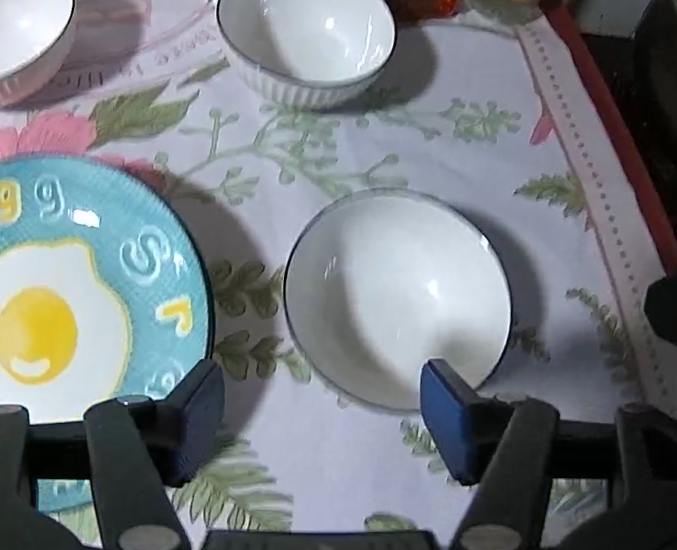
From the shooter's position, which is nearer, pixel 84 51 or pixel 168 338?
pixel 168 338

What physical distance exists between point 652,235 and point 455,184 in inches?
6.42

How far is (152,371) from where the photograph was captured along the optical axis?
29.5cm

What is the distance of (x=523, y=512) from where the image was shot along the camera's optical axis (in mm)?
68

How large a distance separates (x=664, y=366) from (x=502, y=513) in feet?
1.18

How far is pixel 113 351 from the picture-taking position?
302 mm

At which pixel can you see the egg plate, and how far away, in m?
[39, 302], 0.306 m

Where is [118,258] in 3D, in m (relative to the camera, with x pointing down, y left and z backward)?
(-0.009, 0.124, -0.315)

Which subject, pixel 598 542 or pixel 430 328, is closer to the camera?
pixel 598 542

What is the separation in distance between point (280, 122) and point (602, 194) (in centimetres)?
24.3

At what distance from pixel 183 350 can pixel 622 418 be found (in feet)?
0.78

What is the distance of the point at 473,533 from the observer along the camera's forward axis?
0.210 ft

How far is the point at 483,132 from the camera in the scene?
0.41m

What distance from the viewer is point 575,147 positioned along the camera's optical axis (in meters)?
0.42

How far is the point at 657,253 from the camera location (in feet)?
1.29

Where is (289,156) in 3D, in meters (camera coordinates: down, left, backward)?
(-0.078, 0.032, -0.378)

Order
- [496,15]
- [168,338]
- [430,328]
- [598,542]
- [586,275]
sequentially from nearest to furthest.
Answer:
[598,542], [168,338], [430,328], [586,275], [496,15]

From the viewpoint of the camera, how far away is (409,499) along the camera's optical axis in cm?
30.6
